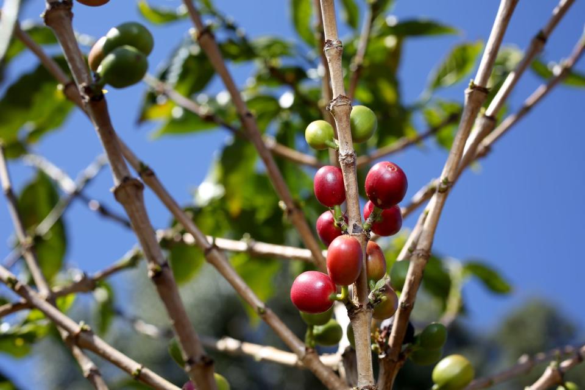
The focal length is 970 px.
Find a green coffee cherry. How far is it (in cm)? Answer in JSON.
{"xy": [123, 67], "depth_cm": 33.3}
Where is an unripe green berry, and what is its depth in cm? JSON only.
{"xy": [362, 124], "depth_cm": 31.3}
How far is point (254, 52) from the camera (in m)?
0.63
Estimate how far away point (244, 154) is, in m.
0.63
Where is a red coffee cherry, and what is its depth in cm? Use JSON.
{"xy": [344, 260], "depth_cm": 28.1}
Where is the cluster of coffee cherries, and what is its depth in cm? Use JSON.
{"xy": [345, 244], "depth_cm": 28.3}
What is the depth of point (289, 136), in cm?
67.0
